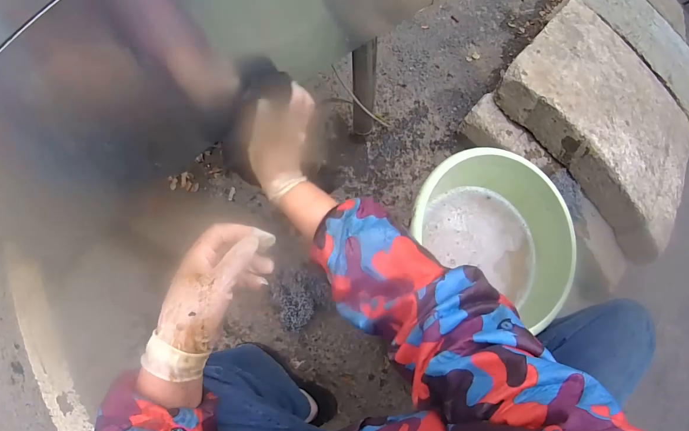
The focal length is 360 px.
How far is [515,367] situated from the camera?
0.698ft

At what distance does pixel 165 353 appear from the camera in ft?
0.829

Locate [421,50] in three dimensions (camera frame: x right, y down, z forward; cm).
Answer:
(26.7, -50.9, 104.0)

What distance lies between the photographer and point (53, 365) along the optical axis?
2.397 feet

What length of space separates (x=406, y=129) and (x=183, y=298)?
80.1cm

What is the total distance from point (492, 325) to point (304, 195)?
0.245m

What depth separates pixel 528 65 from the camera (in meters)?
0.724

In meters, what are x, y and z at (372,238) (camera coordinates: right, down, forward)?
(0.030, 0.024, 0.376)

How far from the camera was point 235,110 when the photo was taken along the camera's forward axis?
0.429 metres

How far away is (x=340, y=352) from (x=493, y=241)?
0.408 m

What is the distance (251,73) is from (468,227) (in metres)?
0.488

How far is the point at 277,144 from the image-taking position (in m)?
0.412

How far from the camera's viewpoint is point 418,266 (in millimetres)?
351

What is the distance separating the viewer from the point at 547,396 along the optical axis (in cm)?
18.7

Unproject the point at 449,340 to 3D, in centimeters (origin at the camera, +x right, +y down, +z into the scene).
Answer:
(9.6, 10.6, 29.2)

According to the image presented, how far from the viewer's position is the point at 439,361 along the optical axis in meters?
0.267
